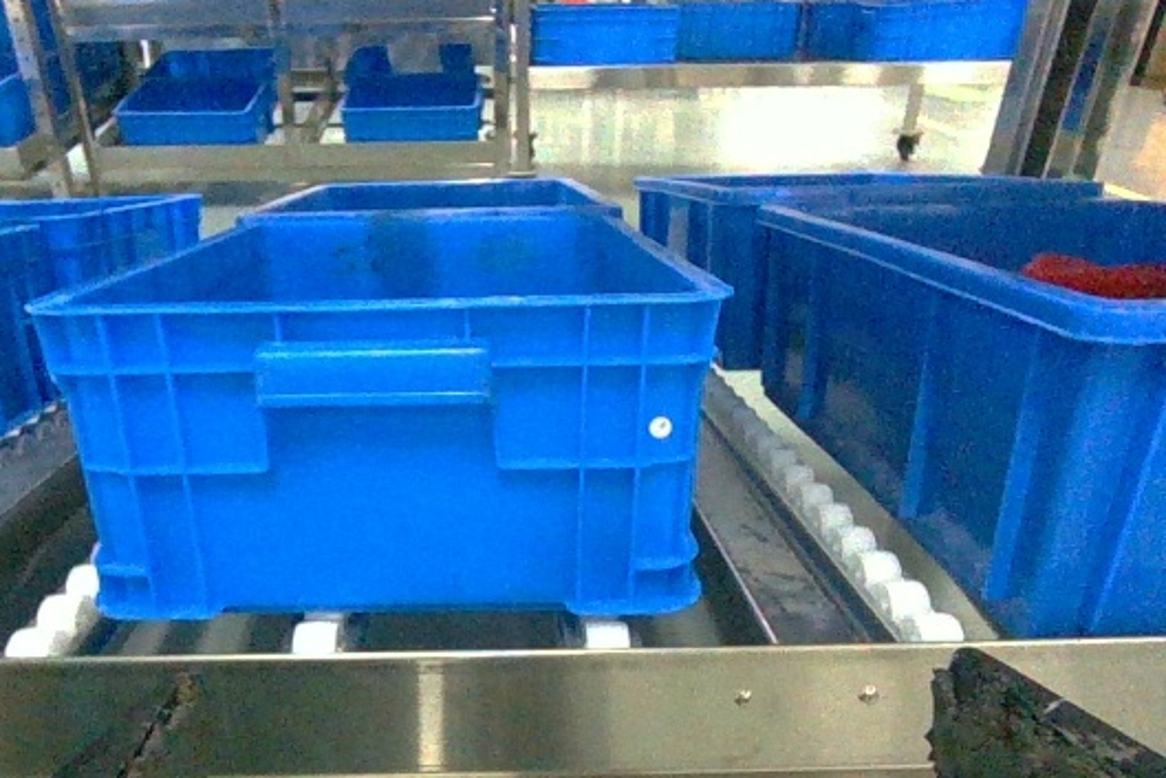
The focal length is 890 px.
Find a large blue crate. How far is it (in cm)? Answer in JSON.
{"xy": [439, 411], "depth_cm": 40.6}
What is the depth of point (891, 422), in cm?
57.2
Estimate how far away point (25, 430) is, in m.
0.769
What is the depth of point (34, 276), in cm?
80.4
